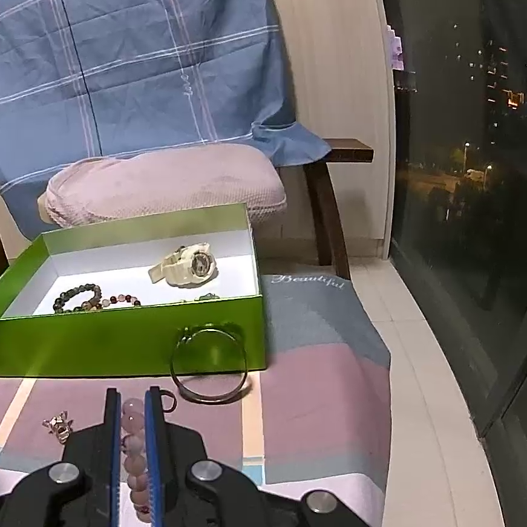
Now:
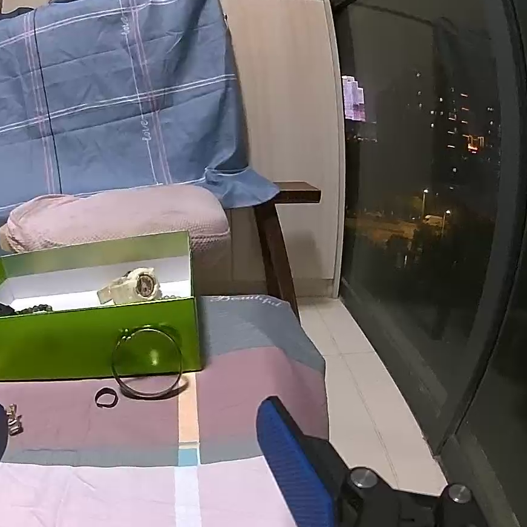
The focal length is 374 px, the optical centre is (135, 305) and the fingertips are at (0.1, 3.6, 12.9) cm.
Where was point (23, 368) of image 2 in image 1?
[72, 364]
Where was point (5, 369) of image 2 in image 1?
[53, 365]
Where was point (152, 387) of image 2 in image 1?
[212, 389]
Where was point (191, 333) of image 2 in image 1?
[257, 332]
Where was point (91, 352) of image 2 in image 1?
[146, 348]
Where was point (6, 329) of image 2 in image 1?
[52, 325]
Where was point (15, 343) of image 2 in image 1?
[63, 338]
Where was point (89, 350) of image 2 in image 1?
[144, 346]
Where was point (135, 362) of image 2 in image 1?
[194, 358]
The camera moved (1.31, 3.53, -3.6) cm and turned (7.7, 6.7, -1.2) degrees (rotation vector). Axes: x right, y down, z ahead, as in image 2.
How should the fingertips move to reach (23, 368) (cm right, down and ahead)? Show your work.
In image 1: (72, 364)
Lens distortion: small
Corrected for the turn = (72, 364) rotated by (-7.7, -6.7, 1.2) degrees = (21, 418)
Disparity in y = 418 - 368 = 50 px
Pixels from centre = 418 - 305 = 113 px
Depth = (focal length * move down - pixels from centre * move ahead) / disparity = (374 * 3.53 - 113 * (-3.6)) / 50 = (1320.22 - (-406.8)) / 50 = 1727.02 / 50 = 34.5 cm
Right of the camera: about -10.8 cm
Down from the camera: about 6.1 cm
From the fingertips = (right, down, depth) - fingertips = (-10.8, 6.1, 34.5) - (0.1, 3.6, 12.9) = (-10.9, 2.5, 21.6) cm
Is that point where the fingertips would close? no
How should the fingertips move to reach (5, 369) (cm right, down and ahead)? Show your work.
In image 1: (53, 365)
Lens distortion: small
Corrected for the turn = (53, 365) rotated by (-7.7, -6.7, 1.2) degrees = (0, 419)
Disparity in y = 419 - 369 = 50 px
Pixels from centre = 419 - 305 = 114 px
Depth = (focal length * move down - pixels from centre * move ahead) / disparity = (374 * 3.53 - 114 * (-3.6)) / 50 = (1320.22 - (-410.4)) / 50 = 1730.62 / 50 = 34.6 cm
Right of the camera: about -12.7 cm
Down from the camera: about 6.3 cm
From the fingertips = (right, down, depth) - fingertips = (-12.7, 6.3, 34.6) - (0.1, 3.6, 12.9) = (-12.8, 2.7, 21.7) cm
Is that point where the fingertips would close? no
